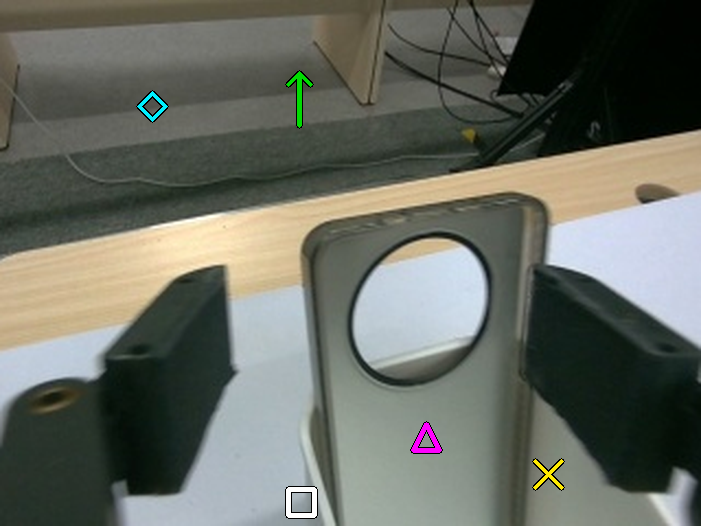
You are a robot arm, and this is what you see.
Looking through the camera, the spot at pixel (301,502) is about 22.1 centimeters away.
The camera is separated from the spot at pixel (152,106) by 161.3 centimeters.
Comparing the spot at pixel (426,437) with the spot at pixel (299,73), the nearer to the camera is the spot at pixel (426,437).
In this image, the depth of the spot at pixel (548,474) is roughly 17.9 centimeters.
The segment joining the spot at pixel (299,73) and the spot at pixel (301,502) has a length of 184.2 centimeters.
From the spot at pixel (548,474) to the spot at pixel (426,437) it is 5.2 centimeters.
